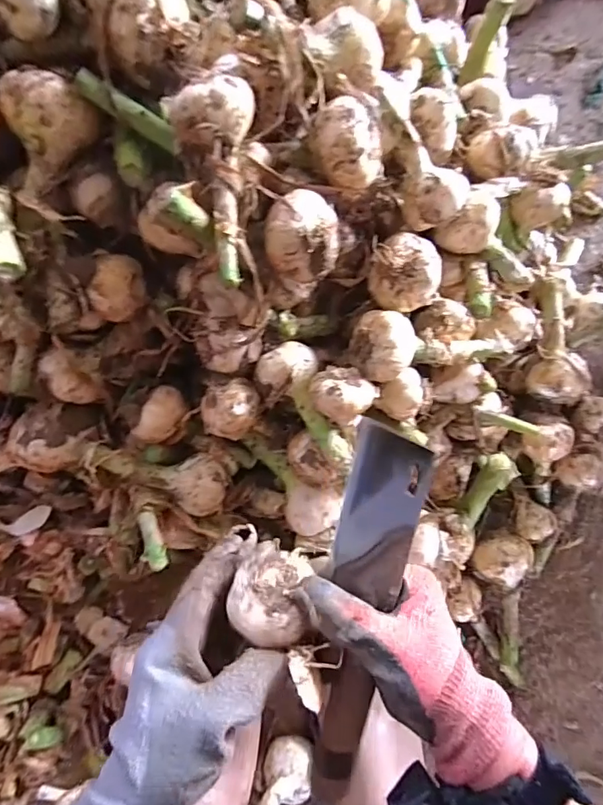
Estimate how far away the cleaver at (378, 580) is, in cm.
29.0
